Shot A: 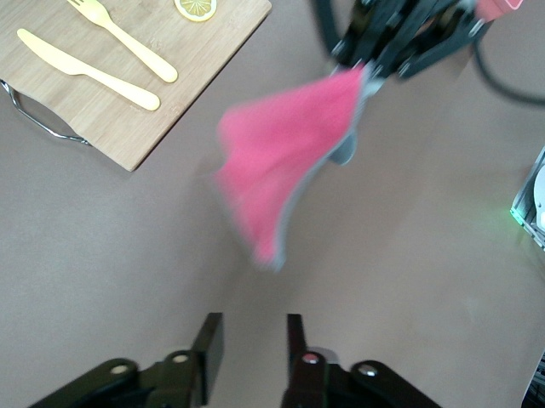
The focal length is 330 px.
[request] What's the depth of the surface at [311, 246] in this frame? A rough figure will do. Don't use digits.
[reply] twenty-one inches
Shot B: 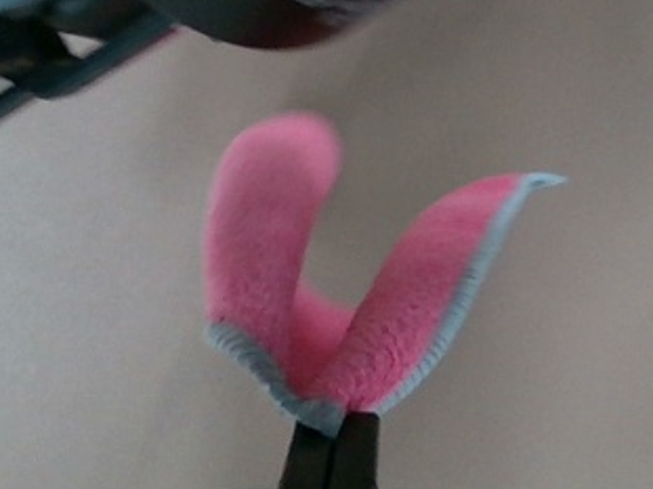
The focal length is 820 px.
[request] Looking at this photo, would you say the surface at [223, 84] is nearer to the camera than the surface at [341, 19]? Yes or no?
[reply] no
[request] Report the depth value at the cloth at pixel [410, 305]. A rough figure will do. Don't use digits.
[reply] seven inches
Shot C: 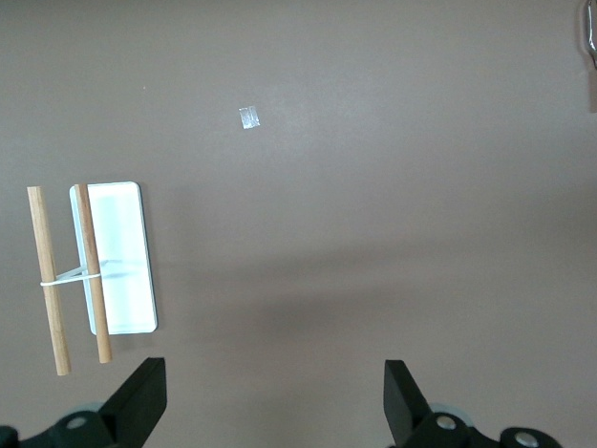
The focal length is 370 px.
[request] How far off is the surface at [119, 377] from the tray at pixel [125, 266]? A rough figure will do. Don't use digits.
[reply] eight inches
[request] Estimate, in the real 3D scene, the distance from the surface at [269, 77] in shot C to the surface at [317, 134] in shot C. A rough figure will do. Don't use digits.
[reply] four inches
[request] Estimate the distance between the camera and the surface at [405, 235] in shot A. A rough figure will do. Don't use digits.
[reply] twenty-four inches
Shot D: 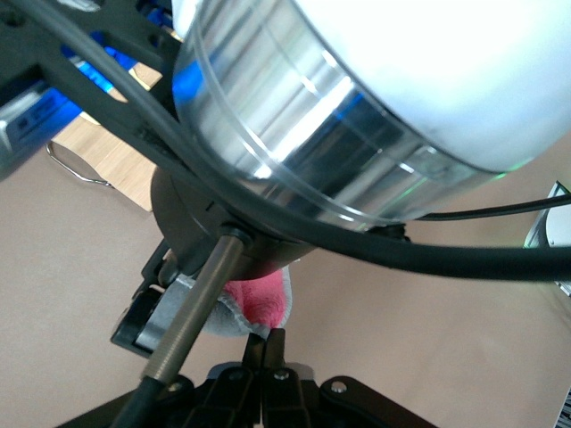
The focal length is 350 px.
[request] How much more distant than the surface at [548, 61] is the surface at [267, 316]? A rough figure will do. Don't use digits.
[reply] four inches
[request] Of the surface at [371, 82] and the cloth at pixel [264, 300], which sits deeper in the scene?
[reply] the cloth at pixel [264, 300]
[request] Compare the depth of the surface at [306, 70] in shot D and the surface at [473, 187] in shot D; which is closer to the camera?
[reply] the surface at [306, 70] in shot D
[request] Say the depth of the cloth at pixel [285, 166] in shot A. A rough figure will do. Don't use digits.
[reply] ten inches
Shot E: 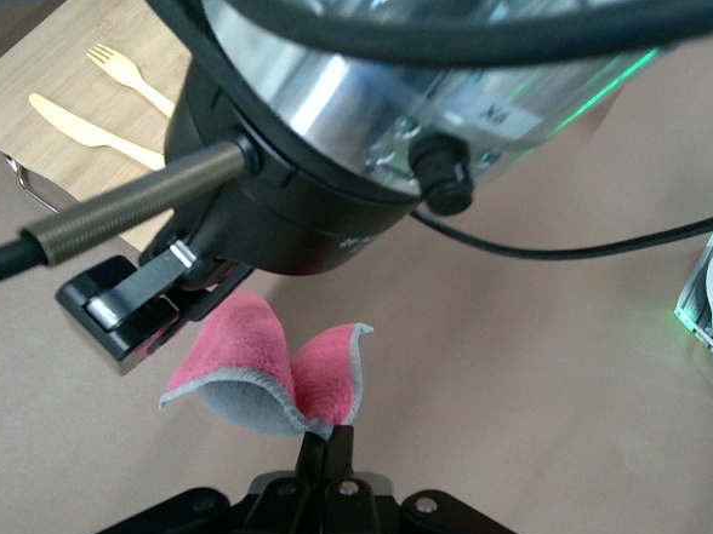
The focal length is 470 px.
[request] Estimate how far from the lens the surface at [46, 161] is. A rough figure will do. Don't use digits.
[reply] nineteen inches
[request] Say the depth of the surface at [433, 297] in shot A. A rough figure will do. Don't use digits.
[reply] twenty-four inches
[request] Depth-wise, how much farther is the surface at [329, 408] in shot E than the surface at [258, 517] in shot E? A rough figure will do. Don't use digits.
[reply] two inches
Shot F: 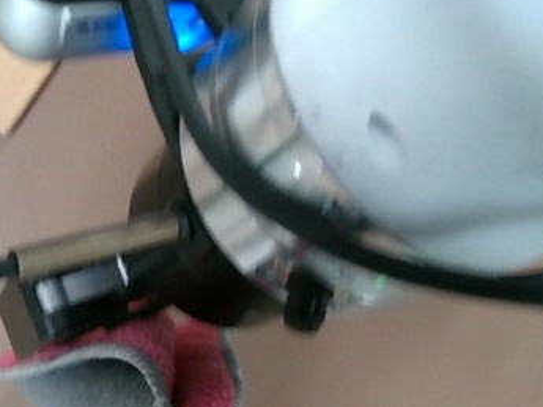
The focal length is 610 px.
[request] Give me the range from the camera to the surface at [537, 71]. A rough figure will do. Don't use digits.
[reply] three inches
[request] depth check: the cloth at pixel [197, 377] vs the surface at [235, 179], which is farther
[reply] the cloth at pixel [197, 377]
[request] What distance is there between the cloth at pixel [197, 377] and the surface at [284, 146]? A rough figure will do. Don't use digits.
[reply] three inches
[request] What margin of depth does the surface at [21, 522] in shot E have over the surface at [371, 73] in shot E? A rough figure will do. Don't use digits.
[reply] thirteen inches
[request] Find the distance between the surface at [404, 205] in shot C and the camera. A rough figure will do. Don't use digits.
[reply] twenty-two inches
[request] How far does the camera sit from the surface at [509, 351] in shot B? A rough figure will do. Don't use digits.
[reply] twenty-three inches
